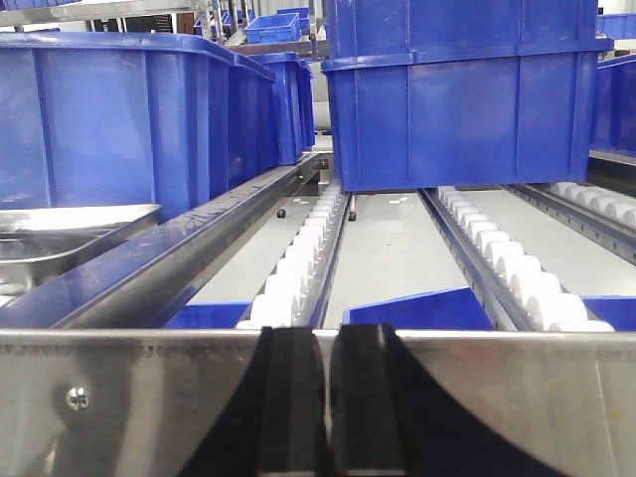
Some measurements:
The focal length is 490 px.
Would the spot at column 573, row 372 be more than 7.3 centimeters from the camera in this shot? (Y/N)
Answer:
Y
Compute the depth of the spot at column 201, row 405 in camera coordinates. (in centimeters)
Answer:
16.4 centimeters
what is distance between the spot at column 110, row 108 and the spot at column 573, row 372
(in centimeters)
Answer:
42.1 centimeters
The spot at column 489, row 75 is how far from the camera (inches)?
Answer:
24.4 inches
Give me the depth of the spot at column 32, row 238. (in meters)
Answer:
0.432 meters
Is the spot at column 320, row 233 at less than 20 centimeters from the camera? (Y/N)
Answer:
N
